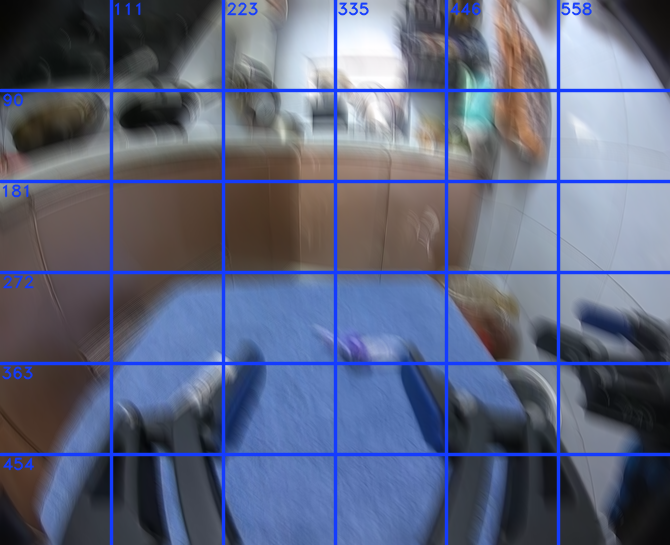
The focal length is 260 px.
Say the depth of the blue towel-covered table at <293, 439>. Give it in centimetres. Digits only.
23.2
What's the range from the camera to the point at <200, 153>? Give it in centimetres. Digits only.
57.1
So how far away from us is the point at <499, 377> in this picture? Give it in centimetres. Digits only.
30.0
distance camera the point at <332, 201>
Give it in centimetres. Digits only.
122.8
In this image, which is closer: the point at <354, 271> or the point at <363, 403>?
point at <363, 403>
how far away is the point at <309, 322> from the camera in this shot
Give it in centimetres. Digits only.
41.6
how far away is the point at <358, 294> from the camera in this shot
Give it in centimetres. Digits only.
49.5
